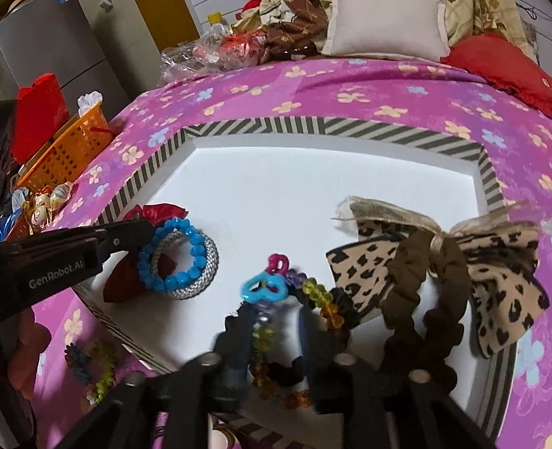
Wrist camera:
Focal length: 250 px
The surface at (347,174) sits 200 mm from the camera.
The estimated depth of the surface at (283,305) from the camera is 140 mm.
The z-distance from the camera to the surface at (294,101) is 339 mm.
From the look of it, the surface at (217,122) is 259 mm from the camera.
Between the surface at (135,84) and the surface at (84,395), the lens is nearest to the surface at (84,395).
Straight-line distance, the surface at (347,174) to the surface at (294,101): 202 mm.
